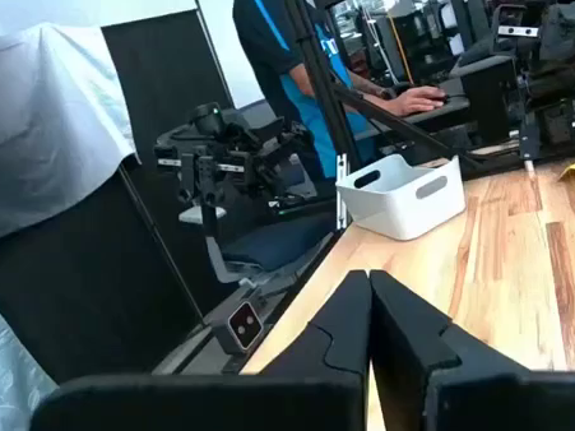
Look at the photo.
**Estimate, in the real 3D scene, the distance from the spot at (430, 97) to the spot at (166, 35). No need to be exact.**
171 cm

**Let me know the depth of the spot at (376, 256). No need to be exact.**
The spot at (376, 256) sits about 58 cm away.

**Depth of the spot at (469, 305) from the viewer? No need to be exact.**
Roughly 39 cm.

